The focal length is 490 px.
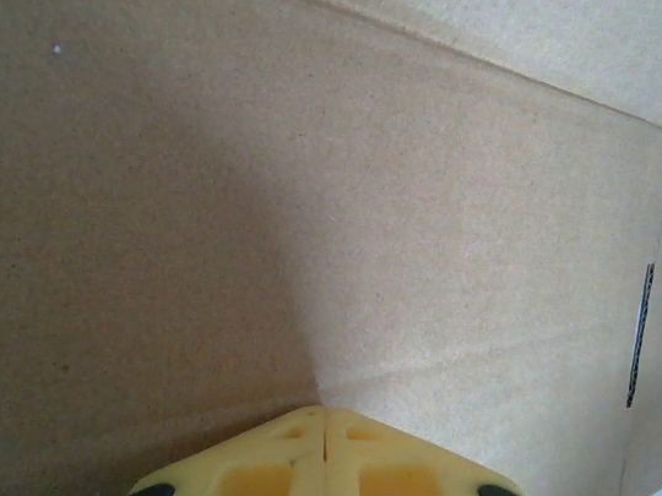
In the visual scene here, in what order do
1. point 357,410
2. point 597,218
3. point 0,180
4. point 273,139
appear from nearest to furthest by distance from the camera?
point 0,180 → point 273,139 → point 357,410 → point 597,218

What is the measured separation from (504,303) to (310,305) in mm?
68

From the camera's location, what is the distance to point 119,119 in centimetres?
6.7

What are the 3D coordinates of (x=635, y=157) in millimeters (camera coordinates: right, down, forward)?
(106, -32, 172)

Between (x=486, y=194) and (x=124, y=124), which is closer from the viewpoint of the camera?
(x=124, y=124)

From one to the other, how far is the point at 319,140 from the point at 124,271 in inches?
1.62

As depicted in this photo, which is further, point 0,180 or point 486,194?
point 486,194

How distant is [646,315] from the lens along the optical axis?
208 millimetres

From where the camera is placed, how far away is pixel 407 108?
0.333ft

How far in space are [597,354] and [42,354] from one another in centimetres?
18.3

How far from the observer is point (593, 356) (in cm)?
17.9

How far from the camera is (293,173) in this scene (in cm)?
8.6

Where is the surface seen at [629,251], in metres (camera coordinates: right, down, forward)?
(0.112, 0.001, 0.185)

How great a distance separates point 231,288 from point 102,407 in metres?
0.026

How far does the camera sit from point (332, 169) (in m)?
0.092

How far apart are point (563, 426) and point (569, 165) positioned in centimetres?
8.8

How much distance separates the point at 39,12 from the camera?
5.9 centimetres

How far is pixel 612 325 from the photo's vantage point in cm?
18.6

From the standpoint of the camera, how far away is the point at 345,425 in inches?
3.22

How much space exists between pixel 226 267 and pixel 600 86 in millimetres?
129

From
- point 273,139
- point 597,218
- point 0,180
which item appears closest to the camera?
point 0,180

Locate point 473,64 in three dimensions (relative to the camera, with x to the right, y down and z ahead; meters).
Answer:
(0.032, -0.042, 0.112)
